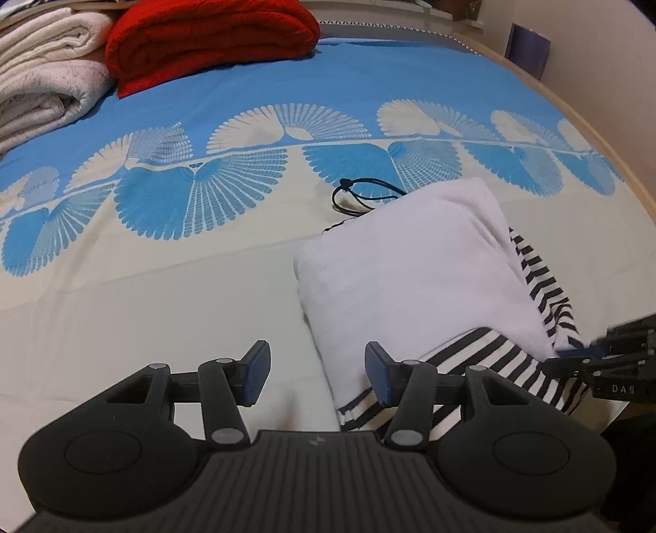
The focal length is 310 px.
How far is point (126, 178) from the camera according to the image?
1.315ft

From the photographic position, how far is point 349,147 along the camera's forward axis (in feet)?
1.49

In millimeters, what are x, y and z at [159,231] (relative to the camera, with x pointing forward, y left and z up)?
(348, 208, 53)

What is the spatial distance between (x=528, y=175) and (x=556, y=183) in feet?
0.27

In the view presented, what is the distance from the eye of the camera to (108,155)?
444 millimetres

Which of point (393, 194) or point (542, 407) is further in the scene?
point (393, 194)

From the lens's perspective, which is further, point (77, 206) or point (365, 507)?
point (77, 206)

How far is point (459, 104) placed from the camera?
0.59 meters

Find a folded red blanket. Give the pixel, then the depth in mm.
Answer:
(209, 41), 559 mm

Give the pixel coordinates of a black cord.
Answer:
[356, 197]

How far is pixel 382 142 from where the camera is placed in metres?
0.47

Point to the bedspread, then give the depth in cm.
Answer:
(163, 287), 30.4 cm

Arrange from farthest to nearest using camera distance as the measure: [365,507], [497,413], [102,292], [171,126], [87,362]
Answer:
1. [171,126]
2. [102,292]
3. [87,362]
4. [497,413]
5. [365,507]

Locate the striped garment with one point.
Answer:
(486, 350)

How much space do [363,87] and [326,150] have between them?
28.4 centimetres

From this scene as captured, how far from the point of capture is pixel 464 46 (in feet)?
3.13

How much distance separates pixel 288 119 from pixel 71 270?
43.6 cm

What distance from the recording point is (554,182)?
45.9cm

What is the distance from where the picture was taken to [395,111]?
1.751ft

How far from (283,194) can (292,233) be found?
2.76 inches

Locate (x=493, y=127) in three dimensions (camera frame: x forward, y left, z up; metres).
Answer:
(0.545, -0.386, 0.327)
